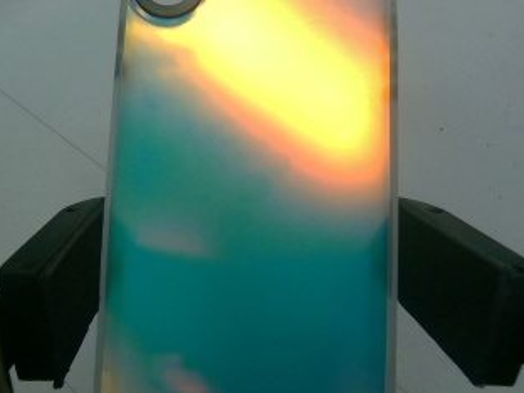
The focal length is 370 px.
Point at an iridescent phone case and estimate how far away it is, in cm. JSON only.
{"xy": [246, 308], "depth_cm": 7.9}
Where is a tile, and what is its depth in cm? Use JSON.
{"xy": [36, 44], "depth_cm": 28.1}
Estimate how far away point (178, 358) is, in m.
0.079
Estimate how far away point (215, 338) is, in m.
0.079
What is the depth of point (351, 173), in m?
0.082
